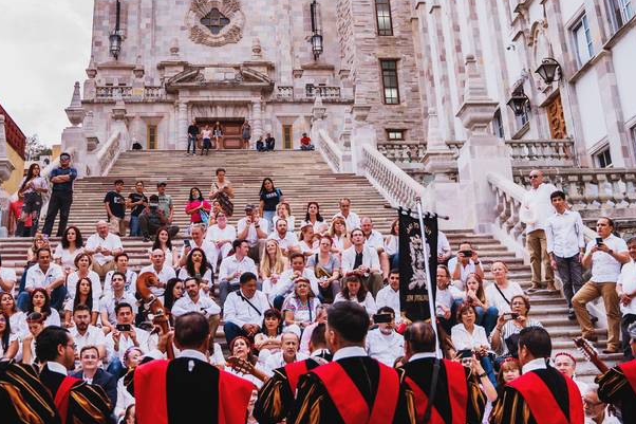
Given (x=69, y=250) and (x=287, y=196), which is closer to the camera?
(x=69, y=250)

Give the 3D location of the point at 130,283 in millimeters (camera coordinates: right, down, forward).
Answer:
(-2648, 1017, 9952)

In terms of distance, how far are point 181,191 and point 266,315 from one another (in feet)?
37.7

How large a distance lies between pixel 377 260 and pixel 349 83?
79.3 ft

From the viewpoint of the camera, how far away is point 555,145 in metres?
23.3

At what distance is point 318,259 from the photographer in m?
10.9

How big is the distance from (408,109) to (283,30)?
26.6 ft

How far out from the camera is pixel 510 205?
1304 centimetres

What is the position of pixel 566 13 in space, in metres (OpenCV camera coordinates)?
(7.99, -6.44, 23.74)

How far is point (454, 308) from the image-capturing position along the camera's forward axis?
9144 mm

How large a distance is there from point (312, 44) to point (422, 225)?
34.4 m

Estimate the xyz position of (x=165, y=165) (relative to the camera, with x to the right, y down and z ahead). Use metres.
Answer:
(-5.19, -1.57, 23.88)

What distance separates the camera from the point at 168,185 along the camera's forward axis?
19798 millimetres

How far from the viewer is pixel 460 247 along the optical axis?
1107cm

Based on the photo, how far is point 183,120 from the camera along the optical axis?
32706 mm

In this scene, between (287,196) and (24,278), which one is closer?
(24,278)

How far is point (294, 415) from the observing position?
403 cm

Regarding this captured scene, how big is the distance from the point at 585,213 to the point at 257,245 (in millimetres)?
6838

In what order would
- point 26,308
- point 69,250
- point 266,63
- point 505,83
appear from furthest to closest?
point 266,63 → point 505,83 → point 69,250 → point 26,308

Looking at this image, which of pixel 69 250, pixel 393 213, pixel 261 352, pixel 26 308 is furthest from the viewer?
pixel 393 213

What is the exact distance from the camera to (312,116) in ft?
109

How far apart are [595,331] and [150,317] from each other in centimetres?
562
